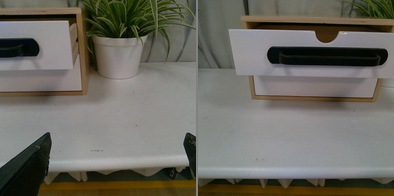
Next, the distance between pixel (161, 57) and the white potted plant at (119, 55). A rough figure will do. Spell it out. Twenty-seven centimetres.
Please determine whether pixel (48, 159) is closer to the camera than pixel (178, 115). (yes/no) Yes.
Determine the distance from pixel (27, 121) to pixel (160, 105). A rough figure will do. Spell it out. Thirty-one centimetres.
Pixel (160, 105) and the white potted plant at (119, 55): which of them is farther from the lens? The white potted plant at (119, 55).
What's the camera's distance to pixel (143, 135)? A rough figure will do. Spell it out. Thirty-one centimetres.
